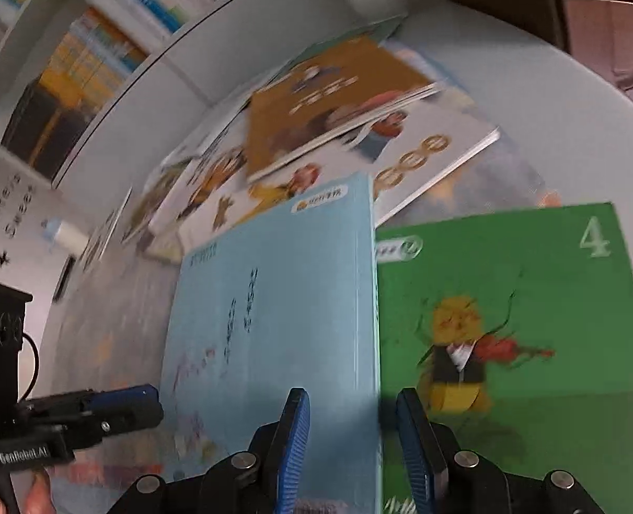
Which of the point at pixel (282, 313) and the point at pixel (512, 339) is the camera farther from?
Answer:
The point at pixel (282, 313).
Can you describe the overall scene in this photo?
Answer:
Several illustrated books lie spread and stacked on a surface, with more books on a shelf in the upper left. Black gripper jaws with blue pads reach in from the bottom edge, and another piece of black equipment is at the left.
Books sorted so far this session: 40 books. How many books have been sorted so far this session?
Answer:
So far, 40 books have been sorted this session.
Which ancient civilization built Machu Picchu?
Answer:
The Inca civilization
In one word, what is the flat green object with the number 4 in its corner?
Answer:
Book
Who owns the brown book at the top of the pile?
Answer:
Can't tell from the photo.
